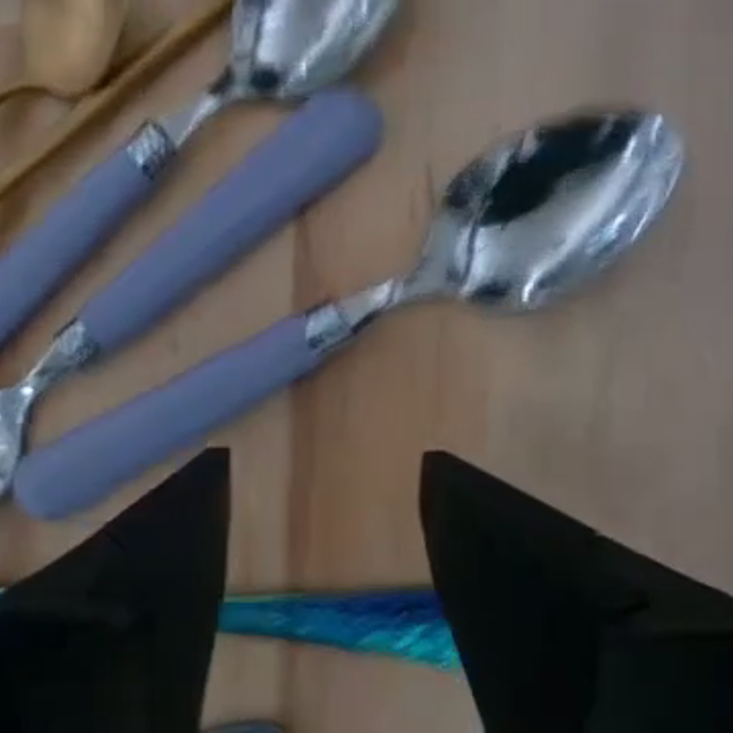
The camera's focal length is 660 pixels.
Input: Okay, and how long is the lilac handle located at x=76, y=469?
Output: Looks like 8.4 cm.
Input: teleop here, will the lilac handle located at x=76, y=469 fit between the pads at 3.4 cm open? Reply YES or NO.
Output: YES
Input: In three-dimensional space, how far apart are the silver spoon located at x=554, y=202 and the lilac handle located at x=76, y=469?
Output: roughly 12.9 cm
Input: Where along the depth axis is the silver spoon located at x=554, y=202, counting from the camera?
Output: Maybe 14.1 cm.
